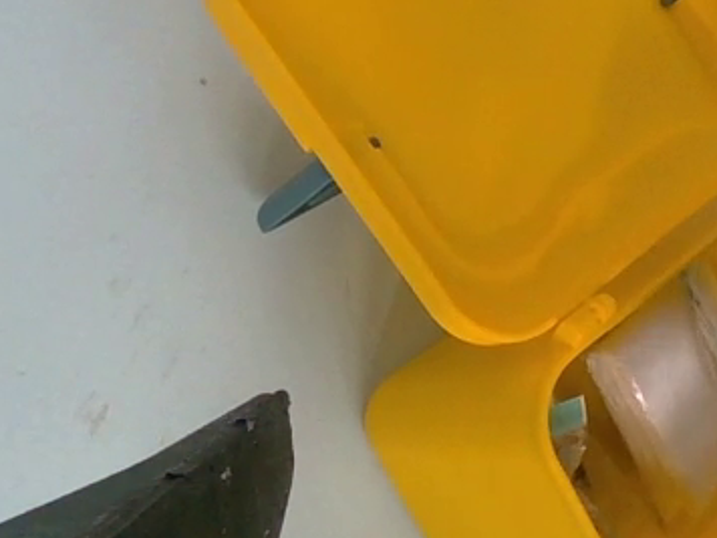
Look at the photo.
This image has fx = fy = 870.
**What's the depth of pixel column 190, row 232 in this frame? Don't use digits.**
Thirty-three centimetres

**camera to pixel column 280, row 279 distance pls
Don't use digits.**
Thirty-five centimetres

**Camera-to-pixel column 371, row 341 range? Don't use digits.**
Thirty-six centimetres

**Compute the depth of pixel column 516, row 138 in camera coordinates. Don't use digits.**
Thirty centimetres

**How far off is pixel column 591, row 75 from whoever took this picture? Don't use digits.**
Thirty-three centimetres

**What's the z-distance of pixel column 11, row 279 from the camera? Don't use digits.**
Thirty-one centimetres

